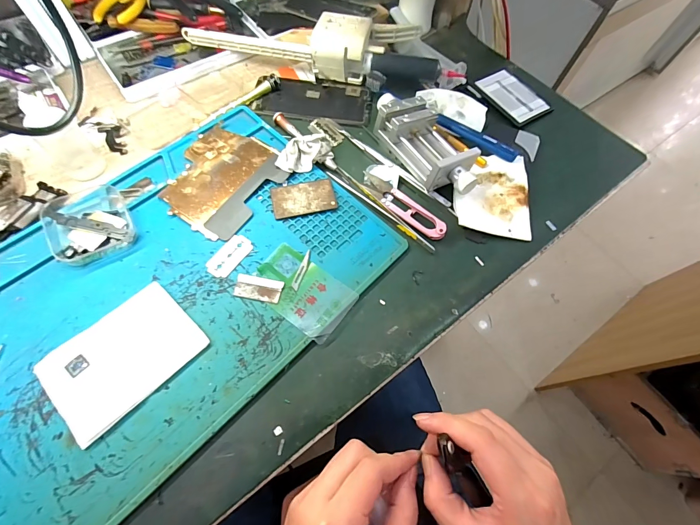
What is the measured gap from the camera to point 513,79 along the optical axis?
0.420 meters

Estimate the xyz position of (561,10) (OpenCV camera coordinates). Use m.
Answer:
(0.538, -0.642, 0.862)

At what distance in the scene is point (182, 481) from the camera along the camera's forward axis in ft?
0.748

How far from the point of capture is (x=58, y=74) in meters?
0.387

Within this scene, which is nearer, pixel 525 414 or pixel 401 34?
pixel 401 34

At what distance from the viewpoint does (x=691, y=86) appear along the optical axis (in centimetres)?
179.1

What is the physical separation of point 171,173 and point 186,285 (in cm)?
12.0

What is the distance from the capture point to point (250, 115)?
1.218ft

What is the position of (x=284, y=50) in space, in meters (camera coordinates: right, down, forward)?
(-0.076, -0.246, 0.393)

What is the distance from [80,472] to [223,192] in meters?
0.238

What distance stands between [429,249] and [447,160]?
9.1 cm

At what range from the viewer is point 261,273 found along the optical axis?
0.294 m

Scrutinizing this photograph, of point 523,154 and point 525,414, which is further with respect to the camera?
point 525,414

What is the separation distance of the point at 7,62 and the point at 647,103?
7.688ft

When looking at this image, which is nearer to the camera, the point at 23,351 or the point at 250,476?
the point at 250,476

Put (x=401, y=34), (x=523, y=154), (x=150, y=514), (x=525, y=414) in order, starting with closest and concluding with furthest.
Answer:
(x=150, y=514) → (x=523, y=154) → (x=401, y=34) → (x=525, y=414)

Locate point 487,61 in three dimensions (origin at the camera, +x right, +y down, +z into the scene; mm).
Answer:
(179, -262, 441)

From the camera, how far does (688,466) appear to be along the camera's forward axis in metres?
0.796

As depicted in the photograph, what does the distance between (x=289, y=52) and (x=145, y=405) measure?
0.387 m

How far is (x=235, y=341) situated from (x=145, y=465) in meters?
0.097

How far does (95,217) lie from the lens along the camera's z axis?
0.300 meters

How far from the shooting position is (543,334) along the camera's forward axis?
110.6 centimetres

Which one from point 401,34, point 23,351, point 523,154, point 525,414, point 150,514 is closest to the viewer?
point 150,514
